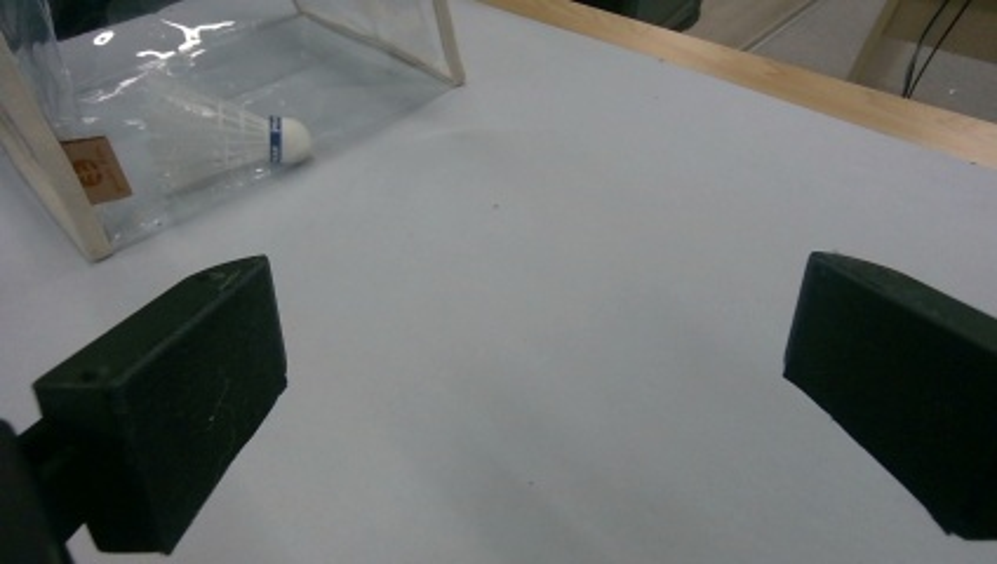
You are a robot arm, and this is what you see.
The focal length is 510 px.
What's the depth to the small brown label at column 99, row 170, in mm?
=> 236 mm.
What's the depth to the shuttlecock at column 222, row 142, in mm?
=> 278 mm.
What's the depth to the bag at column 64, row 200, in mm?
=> 232 mm.
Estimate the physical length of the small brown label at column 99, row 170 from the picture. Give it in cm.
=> Approximately 2.9 cm.
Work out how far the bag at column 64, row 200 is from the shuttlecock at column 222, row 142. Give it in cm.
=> The distance is about 7.7 cm.
